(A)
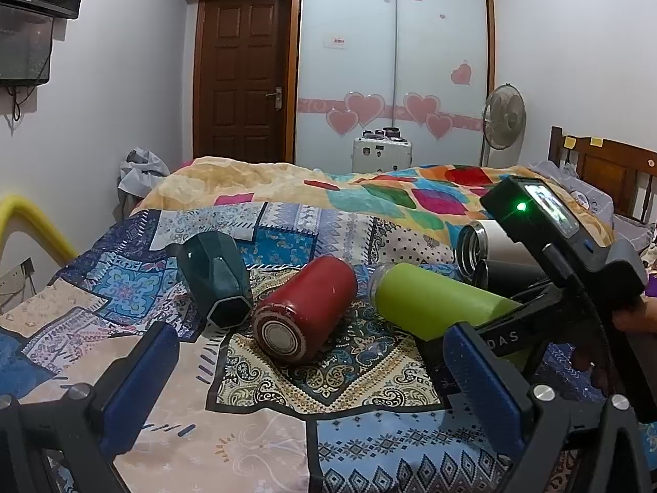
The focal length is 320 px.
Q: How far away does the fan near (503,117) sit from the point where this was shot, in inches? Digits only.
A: 62.5
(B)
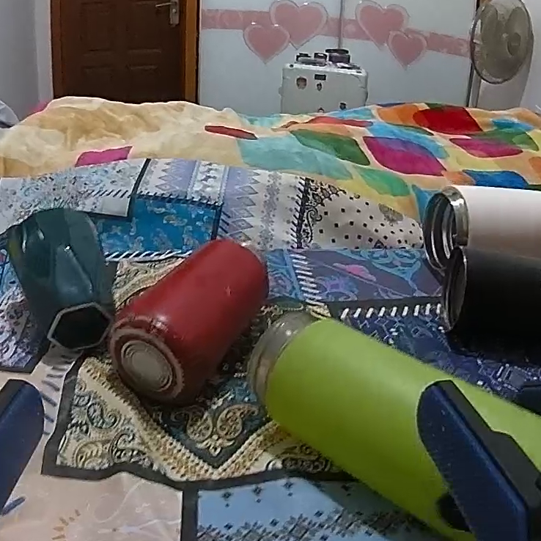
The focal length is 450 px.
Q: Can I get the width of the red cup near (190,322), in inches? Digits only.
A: 2.3
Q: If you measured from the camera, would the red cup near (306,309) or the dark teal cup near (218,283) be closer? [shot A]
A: red cup
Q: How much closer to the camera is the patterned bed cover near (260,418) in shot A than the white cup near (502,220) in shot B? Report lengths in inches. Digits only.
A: 5.9
